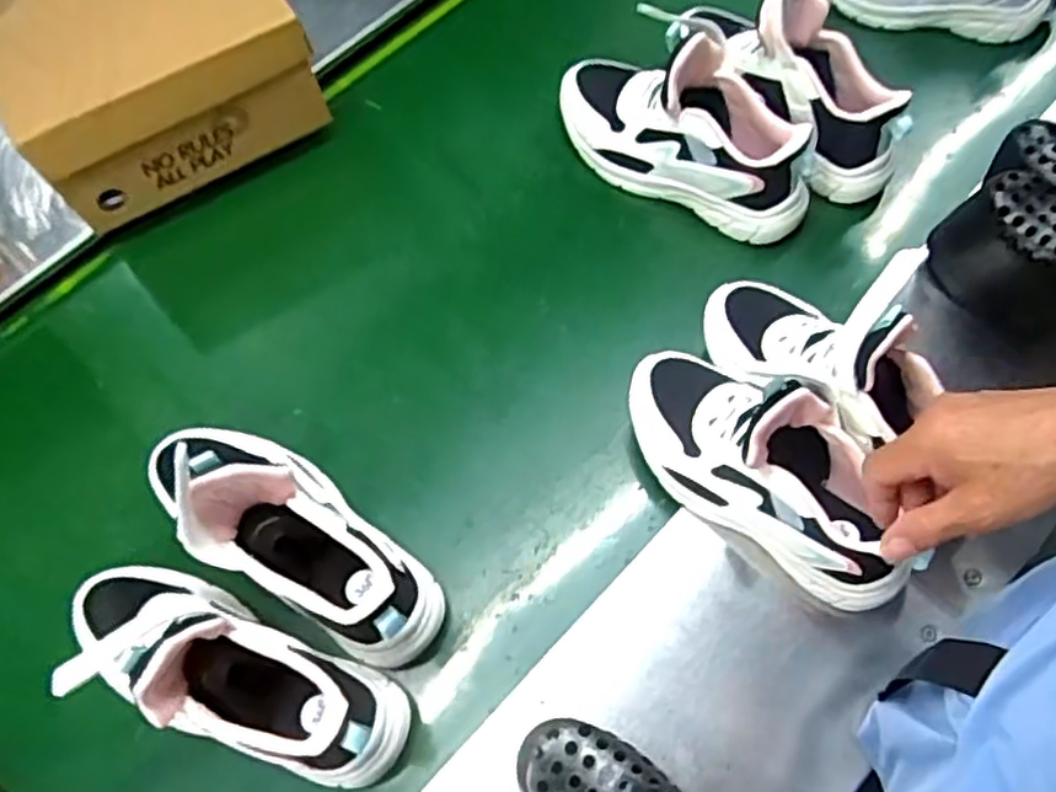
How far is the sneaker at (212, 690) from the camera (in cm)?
55.4
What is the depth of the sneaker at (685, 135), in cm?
74.9
